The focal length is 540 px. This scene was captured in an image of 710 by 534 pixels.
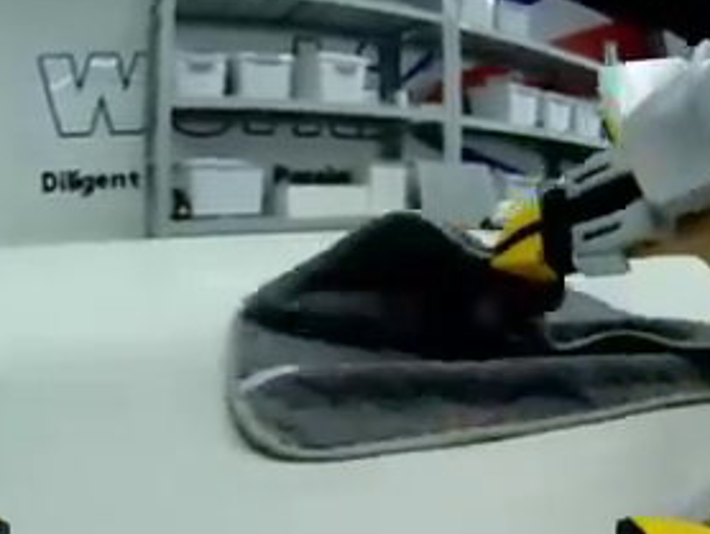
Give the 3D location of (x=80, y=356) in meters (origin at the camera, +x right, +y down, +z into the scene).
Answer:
(-0.199, 0.064, 0.355)

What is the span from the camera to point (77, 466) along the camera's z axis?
0.679ft

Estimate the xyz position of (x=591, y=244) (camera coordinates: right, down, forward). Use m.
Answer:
(0.136, -0.014, 0.291)

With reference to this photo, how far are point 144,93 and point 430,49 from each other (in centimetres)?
188.3

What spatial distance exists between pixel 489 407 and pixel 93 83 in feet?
9.431

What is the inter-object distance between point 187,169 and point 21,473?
2.461m

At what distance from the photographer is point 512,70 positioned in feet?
12.181

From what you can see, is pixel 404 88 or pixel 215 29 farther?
pixel 404 88

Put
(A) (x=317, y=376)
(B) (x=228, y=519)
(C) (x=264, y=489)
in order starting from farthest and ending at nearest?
(A) (x=317, y=376) > (C) (x=264, y=489) > (B) (x=228, y=519)

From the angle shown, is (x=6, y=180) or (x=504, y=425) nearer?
(x=504, y=425)

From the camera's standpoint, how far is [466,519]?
0.616ft

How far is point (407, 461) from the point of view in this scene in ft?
0.772

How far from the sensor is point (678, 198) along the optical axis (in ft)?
0.759

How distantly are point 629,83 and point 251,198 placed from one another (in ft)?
8.233

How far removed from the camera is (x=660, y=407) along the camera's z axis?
282 mm

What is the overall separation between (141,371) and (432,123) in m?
3.184

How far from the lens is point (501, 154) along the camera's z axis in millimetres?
3816

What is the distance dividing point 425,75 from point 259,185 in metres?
1.530

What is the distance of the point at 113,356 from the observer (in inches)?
14.30

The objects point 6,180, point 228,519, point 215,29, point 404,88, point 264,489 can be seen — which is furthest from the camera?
point 404,88

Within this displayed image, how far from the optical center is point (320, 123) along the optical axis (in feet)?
10.410

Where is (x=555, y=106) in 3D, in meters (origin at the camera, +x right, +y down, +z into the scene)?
(1.317, -1.049, 3.264)

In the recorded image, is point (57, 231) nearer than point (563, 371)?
No
